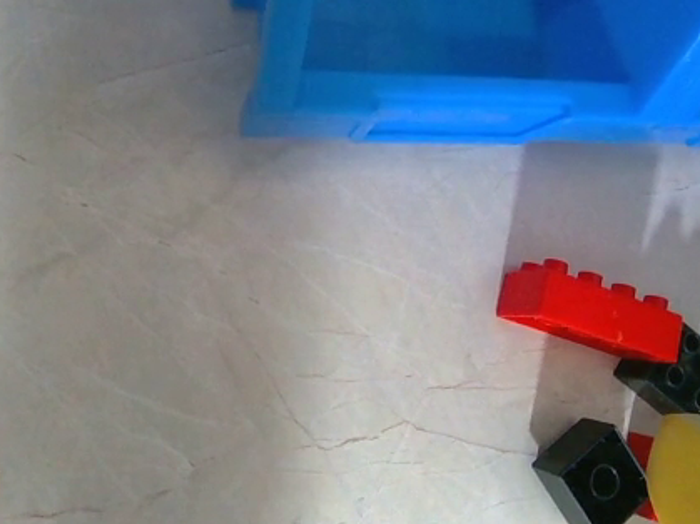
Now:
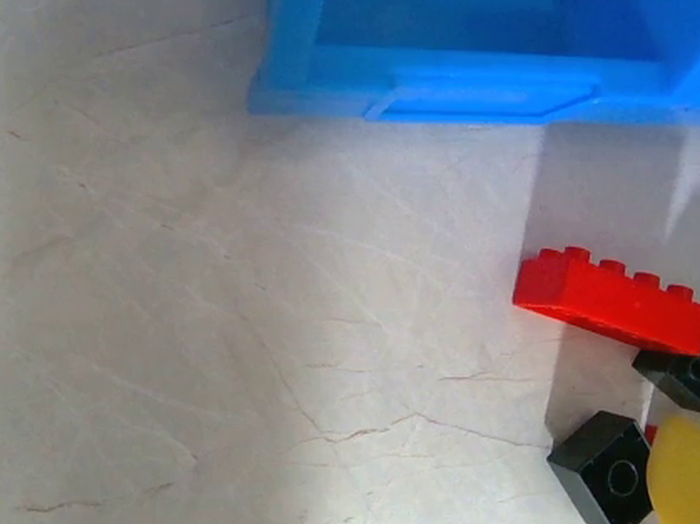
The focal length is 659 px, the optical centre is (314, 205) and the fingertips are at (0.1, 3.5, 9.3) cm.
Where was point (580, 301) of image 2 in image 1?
[560, 311]
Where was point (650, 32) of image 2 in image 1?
[618, 56]
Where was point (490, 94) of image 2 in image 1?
[468, 115]
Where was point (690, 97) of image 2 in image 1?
[657, 116]
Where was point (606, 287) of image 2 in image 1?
[584, 298]
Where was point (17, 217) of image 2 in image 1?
[22, 235]
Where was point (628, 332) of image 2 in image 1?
[607, 342]
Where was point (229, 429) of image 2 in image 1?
[225, 438]
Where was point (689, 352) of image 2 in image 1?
[665, 360]
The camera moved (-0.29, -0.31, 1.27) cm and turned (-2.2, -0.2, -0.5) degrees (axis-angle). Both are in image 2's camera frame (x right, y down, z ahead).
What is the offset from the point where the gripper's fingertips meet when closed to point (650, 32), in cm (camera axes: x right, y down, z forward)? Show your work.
Same point in image 1: (618, 56)
Lens distortion: small
With the camera's turn undone = (618, 56) rotated by (2.2, 0.2, 0.5) degrees = (625, 32)
Disparity in x = 625 - 650 = -25 px
Pixels from centre = 625 - 314 = 311 px
Depth = (focal length * move right - pixels from centre * move ahead) / disparity = (659 * (-0.29) - 311 * 1.27) / (-25) = (-191.11 - 394.97) / (-25) = -586.08 / (-25) = 23.4 cm
Right of the camera ~ 12.1 cm
Down from the camera ~ -6.2 cm
Offset = (right, down, depth) - fingertips = (12.1, -6.2, 23.4) - (0.1, 3.5, 9.3) = (12.0, -9.7, 14.1) cm
Is that point where the fingertips would close? no
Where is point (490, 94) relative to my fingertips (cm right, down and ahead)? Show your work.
Same point in image 1: (468, 115)
Lens distortion: small
With the camera's turn undone = (468, 115) rotated by (2.2, 0.2, 0.5) degrees = (472, 90)
Disparity in x = 472 - 490 = -18 px
Pixels from centre = 472 - 314 = 158 px
Depth = (focal length * move right - pixels from centre * move ahead) / disparity = (659 * (-0.29) - 158 * 1.27) / (-18) = (-191.11 - 200.66) / (-18) = -391.77 / (-18) = 21.8 cm
Right of the camera = (x - centre x) * depth / focal length = (490 - 314) * 21.8 / 659 = 5.8 cm
Down from the camera = (y - centre y) * depth / focal length = (94 - 205) * 21.8 / 659 = -3.7 cm
Offset = (right, down, depth) - fingertips = (5.8, -3.7, 21.8) - (0.1, 3.5, 9.3) = (5.7, -7.2, 12.5) cm
Is that point where the fingertips would close? no
